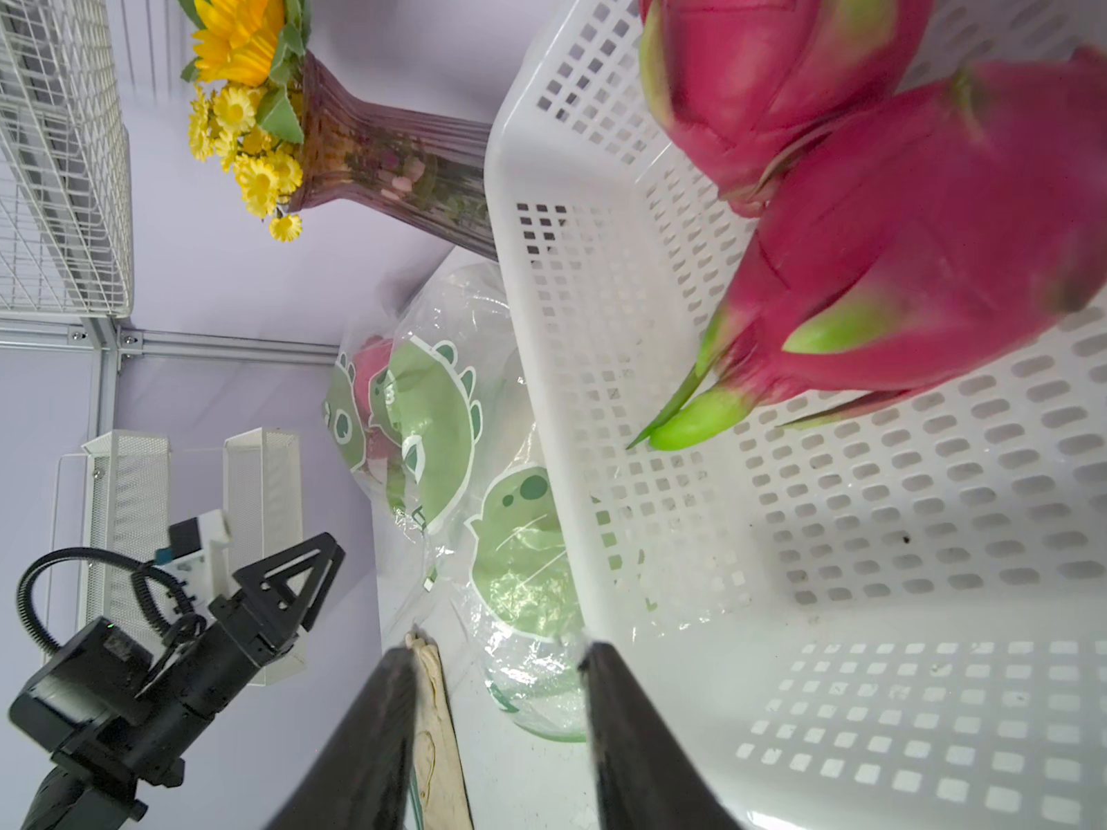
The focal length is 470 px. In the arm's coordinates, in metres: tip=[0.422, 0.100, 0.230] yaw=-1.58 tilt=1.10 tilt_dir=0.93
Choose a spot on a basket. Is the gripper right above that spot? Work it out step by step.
Basket: at (845, 574)
Where the gripper would land: (901, 554)
Error right in the picture ≈ -0.022 m
Error up in the picture ≈ -0.012 m
Picture right, in the arm's axes = (cos(yaw), sin(yaw)) = (cos(-1.58), sin(-1.58)) = (-0.009, -1.000)
Picture up, in the arm's axes = (-sin(yaw), cos(yaw)) = (1.000, -0.009)
Move = error right · picture right + error up · picture up = -0.022 · (-0.009, -1.000) + (-0.012) · (1.000, -0.009) = (-0.012, 0.022) m
Target = tip + move = (0.422, 0.100) + (-0.012, 0.022) = (0.410, 0.122) m
Distance to move = √((-0.012)² + 0.022²) = 0.025 m
Lined up (within 0.02 m)? 0.025 ≥ 0.02, so no
